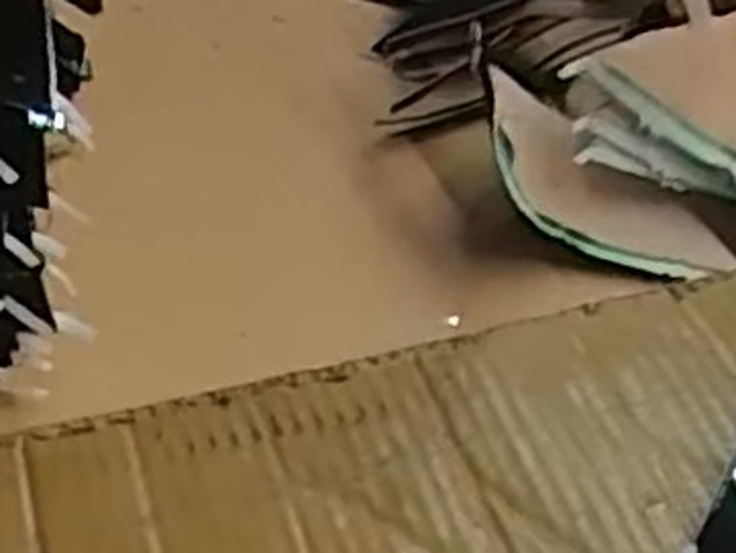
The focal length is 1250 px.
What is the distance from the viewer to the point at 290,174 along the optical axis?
602 mm

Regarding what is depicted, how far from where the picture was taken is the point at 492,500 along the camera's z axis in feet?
1.40

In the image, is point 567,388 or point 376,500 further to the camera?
point 567,388

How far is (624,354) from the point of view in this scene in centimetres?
48.0

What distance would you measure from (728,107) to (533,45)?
0.341ft

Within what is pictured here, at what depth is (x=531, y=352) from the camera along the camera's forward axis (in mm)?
478

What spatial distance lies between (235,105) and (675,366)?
0.25 m

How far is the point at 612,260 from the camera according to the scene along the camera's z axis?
524 mm

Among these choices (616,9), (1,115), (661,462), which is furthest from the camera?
(616,9)

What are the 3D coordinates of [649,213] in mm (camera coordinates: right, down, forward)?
(120, -27, 546)

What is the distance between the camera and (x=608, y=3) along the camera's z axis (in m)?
0.57

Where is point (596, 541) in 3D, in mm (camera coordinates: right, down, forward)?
(76, 89, 417)

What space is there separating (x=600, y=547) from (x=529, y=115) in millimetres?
200

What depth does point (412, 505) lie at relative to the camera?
1.382 ft

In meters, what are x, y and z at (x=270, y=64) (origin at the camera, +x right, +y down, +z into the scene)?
(-0.048, -0.103, 0.622)

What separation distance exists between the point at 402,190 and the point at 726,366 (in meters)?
0.18

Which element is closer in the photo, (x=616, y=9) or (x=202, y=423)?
(x=202, y=423)

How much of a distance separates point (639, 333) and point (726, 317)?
35 mm

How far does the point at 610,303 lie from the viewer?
1.640 ft

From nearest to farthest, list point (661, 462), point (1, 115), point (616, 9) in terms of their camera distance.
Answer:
point (1, 115) → point (661, 462) → point (616, 9)

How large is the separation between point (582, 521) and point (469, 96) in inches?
9.33

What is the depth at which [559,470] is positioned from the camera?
1.433 ft
